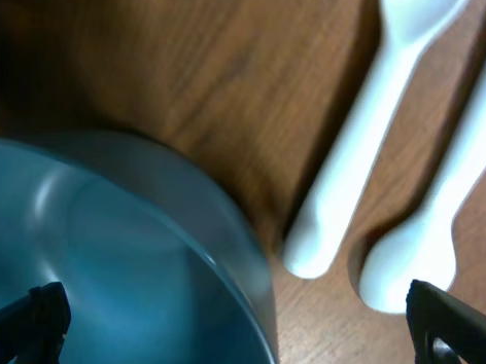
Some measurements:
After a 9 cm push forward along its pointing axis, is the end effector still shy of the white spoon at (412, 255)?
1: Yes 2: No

2

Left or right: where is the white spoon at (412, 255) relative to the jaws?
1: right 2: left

1

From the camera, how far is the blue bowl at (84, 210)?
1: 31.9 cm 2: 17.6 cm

2

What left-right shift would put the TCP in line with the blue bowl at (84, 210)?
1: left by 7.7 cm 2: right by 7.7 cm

1

